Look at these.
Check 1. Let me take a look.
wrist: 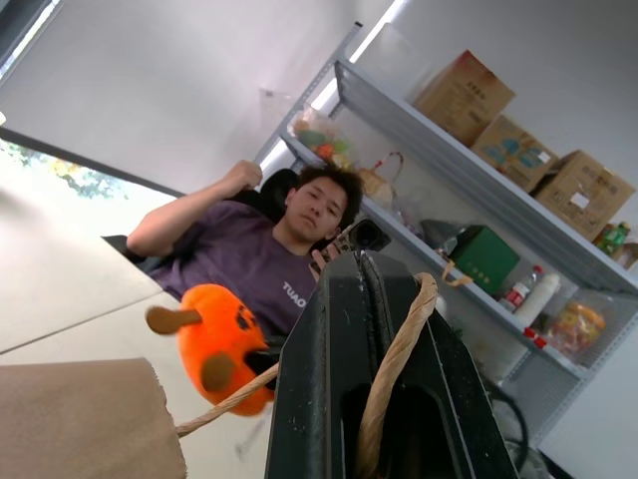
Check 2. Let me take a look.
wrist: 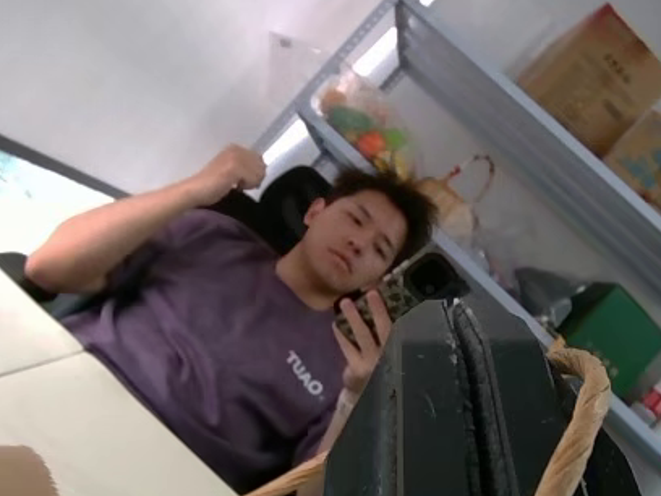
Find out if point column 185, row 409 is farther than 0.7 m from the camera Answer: yes
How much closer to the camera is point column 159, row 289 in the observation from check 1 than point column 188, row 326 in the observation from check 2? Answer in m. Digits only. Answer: 0.28
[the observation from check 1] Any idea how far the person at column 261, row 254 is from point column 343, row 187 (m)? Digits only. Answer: 0.30
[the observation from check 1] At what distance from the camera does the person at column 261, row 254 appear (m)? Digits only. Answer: 1.02
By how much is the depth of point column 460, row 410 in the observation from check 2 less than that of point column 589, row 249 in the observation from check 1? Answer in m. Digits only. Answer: 1.31
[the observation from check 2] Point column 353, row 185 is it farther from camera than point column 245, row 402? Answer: yes
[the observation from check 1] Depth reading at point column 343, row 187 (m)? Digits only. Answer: 1.11
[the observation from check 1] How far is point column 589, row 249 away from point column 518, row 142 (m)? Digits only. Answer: 0.46
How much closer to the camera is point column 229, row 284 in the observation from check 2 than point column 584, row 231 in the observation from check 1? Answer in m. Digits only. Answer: 0.40
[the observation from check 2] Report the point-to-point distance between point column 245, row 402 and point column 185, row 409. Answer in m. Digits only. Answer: 0.09
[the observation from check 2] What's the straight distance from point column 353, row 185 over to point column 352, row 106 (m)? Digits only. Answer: 0.53
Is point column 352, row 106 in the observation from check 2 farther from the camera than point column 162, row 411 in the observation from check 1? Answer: yes
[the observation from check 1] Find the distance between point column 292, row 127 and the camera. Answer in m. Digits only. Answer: 1.61
